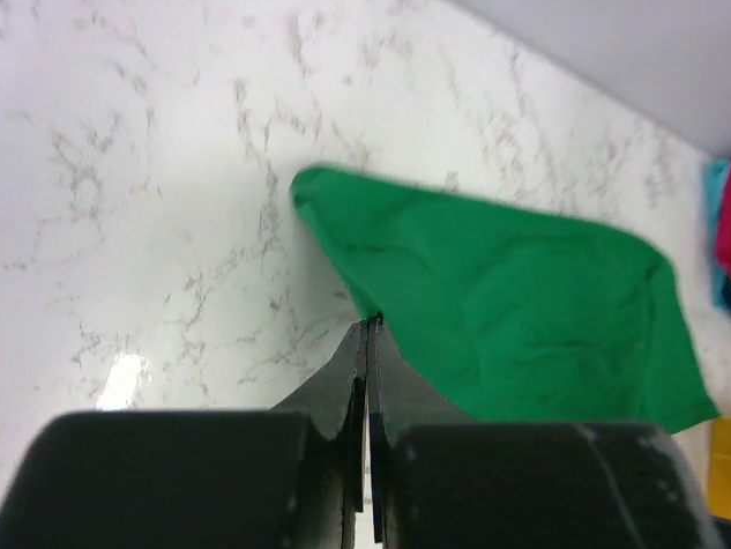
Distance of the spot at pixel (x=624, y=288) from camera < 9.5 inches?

No.

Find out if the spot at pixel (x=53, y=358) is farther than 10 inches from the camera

Yes.

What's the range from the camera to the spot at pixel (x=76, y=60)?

15.1 inches.

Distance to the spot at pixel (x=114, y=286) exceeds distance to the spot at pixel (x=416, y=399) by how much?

10.9 inches.

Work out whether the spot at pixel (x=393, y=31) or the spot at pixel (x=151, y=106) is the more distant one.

The spot at pixel (x=393, y=31).

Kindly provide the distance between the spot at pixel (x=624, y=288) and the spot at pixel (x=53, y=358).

22.8 inches.

